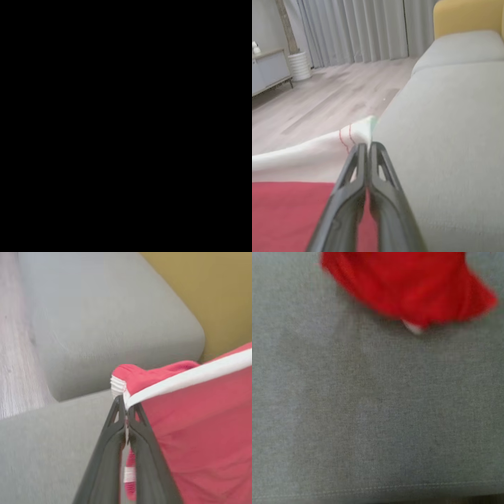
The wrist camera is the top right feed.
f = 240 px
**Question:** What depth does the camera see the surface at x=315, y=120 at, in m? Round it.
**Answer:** 1.93 metres

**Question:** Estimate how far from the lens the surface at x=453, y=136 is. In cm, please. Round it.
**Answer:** 65 centimetres

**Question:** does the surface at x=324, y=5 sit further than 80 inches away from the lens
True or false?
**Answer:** True

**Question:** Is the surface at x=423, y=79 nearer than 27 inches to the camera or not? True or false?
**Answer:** False

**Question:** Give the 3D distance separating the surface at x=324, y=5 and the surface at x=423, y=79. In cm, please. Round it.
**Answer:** 304 centimetres

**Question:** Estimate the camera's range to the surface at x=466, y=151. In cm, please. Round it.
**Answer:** 59 centimetres

